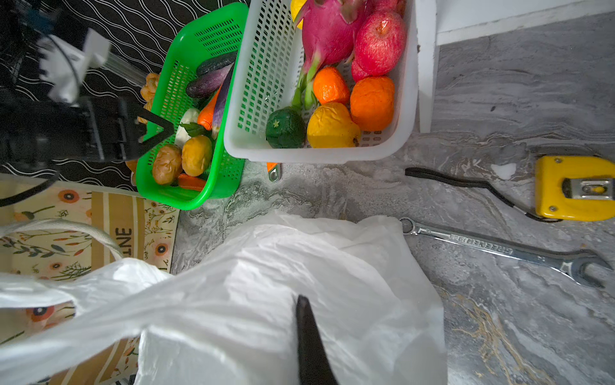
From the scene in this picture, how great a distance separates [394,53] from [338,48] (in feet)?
0.26

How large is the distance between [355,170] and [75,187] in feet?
1.60

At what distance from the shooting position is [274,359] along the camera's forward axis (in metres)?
0.10

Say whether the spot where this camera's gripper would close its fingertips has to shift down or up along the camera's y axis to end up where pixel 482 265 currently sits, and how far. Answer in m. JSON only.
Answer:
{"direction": "down", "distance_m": 0.031}

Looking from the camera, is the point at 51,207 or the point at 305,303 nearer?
the point at 305,303

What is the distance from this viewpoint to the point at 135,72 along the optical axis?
0.68m

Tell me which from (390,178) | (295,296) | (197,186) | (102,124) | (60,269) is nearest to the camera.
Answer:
(295,296)

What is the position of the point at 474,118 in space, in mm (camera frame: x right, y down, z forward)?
(220, -79, 265)

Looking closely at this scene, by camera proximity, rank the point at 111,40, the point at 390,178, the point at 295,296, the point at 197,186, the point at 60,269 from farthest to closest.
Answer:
the point at 111,40 > the point at 197,186 > the point at 60,269 > the point at 390,178 > the point at 295,296

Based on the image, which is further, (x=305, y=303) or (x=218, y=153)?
(x=218, y=153)

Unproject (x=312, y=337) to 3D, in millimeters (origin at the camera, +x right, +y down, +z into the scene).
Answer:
(5, 46, 70)

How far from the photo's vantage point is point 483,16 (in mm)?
138

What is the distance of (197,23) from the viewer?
0.47 m

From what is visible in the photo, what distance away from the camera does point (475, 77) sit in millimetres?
272

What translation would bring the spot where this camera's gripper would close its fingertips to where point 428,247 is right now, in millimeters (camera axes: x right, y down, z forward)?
(164, 20, 170)

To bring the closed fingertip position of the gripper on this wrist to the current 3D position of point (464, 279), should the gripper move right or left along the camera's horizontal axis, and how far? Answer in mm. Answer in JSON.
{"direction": "right", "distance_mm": 191}

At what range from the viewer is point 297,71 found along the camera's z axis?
41.7 centimetres

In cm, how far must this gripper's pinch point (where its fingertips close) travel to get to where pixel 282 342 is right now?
2.5

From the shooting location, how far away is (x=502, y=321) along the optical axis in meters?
0.22

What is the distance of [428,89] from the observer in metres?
0.20

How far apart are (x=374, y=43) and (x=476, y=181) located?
0.620 feet

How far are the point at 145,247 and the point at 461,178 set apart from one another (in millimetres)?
595

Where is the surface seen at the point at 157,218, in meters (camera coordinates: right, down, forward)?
(-0.333, 0.070, 0.513)

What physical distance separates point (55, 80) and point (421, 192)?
1.444 ft

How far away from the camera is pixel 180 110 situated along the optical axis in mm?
533

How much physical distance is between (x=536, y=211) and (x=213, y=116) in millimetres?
533

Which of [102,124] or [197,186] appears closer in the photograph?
[102,124]
